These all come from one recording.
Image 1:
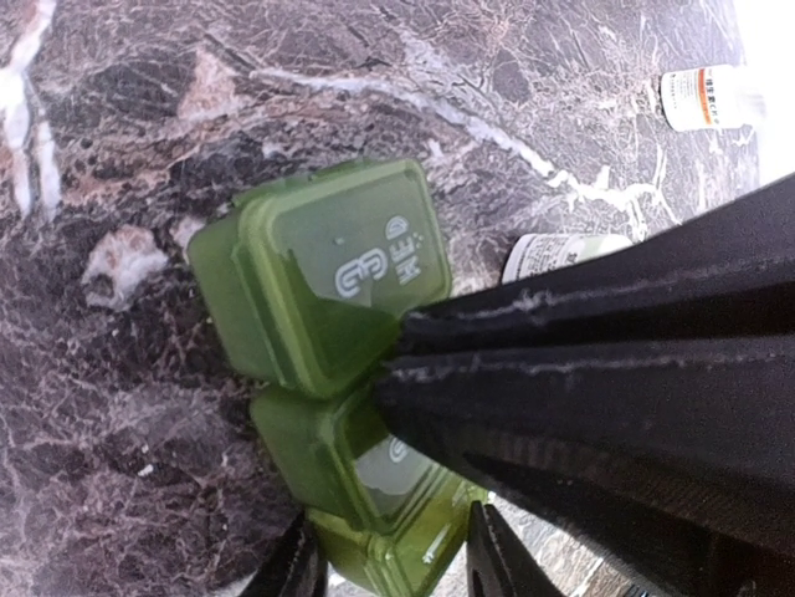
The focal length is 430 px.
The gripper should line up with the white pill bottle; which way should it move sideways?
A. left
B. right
B

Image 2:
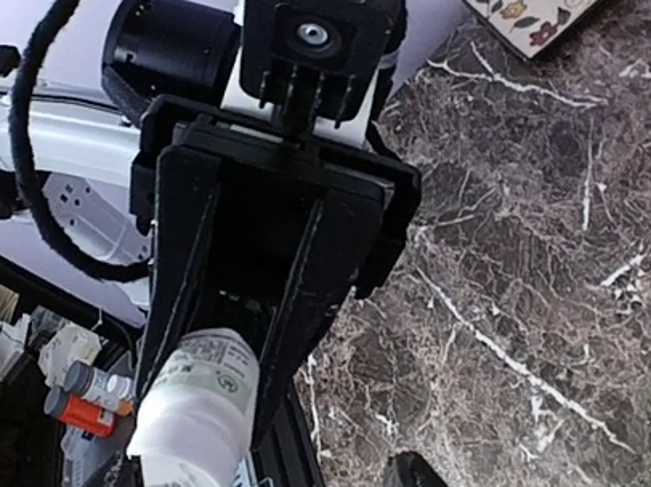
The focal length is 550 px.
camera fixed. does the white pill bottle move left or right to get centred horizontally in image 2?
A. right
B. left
A

